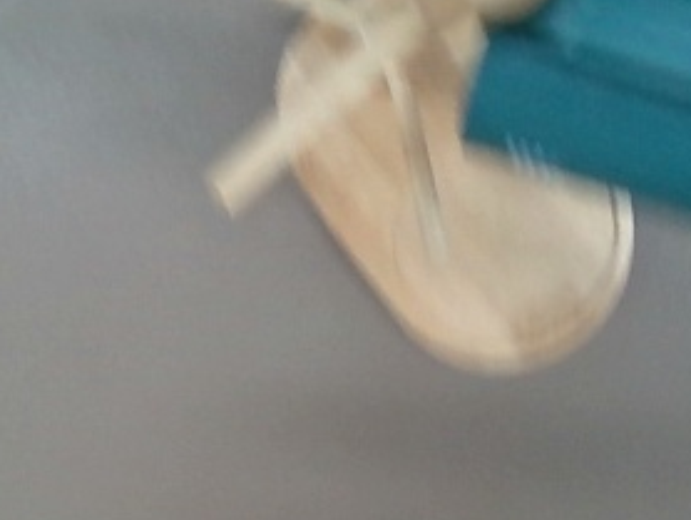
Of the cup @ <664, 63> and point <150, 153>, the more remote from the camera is point <150, 153>.
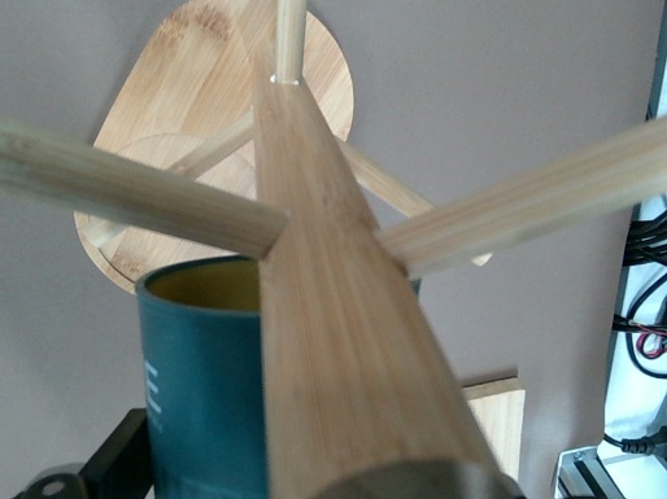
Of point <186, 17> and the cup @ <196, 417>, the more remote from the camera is point <186, 17>.
